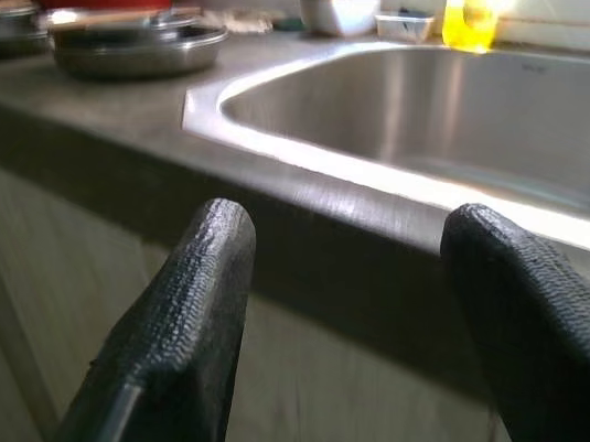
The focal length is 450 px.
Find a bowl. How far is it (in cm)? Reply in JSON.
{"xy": [338, 17], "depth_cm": 64.5}
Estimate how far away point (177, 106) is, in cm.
34.3
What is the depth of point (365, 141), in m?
0.623
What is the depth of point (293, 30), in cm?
72.4
